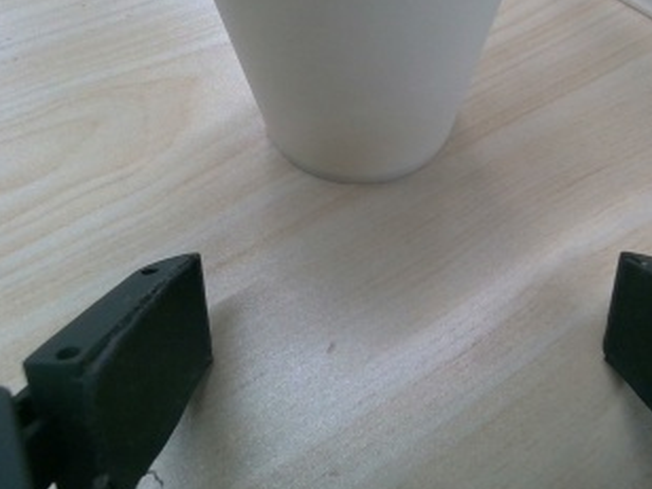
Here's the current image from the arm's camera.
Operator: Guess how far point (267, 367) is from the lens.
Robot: 4.1 inches
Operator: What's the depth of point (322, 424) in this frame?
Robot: 3.9 inches
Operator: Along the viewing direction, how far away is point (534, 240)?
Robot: 4.5 inches
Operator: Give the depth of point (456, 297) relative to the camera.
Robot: 4.3 inches
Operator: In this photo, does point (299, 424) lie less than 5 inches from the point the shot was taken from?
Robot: Yes
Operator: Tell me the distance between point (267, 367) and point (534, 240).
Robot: 2.9 inches
